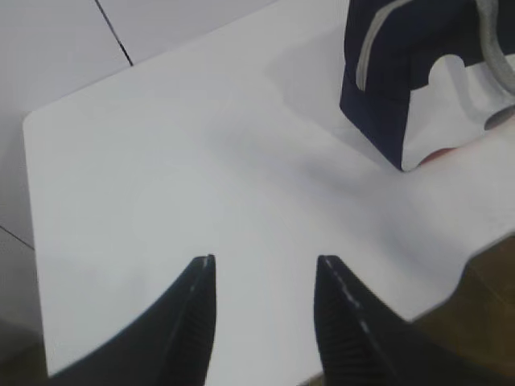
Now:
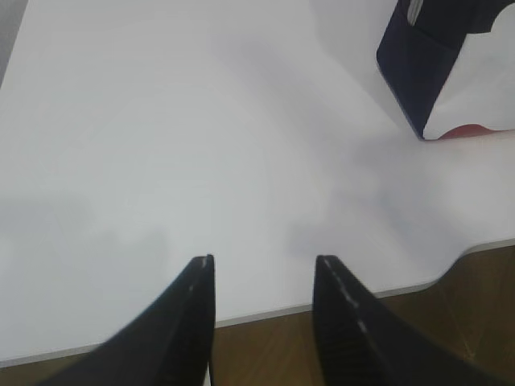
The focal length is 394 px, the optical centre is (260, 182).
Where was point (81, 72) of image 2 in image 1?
[96, 248]
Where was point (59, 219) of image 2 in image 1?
out of view
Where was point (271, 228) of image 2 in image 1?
[299, 346]
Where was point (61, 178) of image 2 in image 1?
hidden
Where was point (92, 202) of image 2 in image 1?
hidden
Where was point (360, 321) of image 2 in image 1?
on the gripper
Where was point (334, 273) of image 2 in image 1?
on the gripper
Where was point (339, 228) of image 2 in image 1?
hidden
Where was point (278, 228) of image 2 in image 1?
[304, 345]
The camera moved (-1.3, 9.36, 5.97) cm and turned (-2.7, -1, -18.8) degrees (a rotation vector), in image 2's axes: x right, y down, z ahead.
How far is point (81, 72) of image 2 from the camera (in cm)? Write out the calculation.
In image 1: (96, 248)
Lens distortion: small
Without the rotation = (96, 248) rotated by (2.7, 1, 18.8) degrees = (95, 174)
Shift in y = 174 − 72 = 102 px
Pixels from centre = 174 − 182 = -8 px
Depth = (focal length × move down − pixels from centre × move ahead) ÷ shift = (394 × 9.36 − (-8) × 5.97) ÷ 102 = (3687.84 − (-47.76)) ÷ 102 = 3735.6 ÷ 102 = 36.6 cm
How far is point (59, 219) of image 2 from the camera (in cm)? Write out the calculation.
In image 1: out of view, so can't triangulate
Estimated depth ≈ 27.7 cm
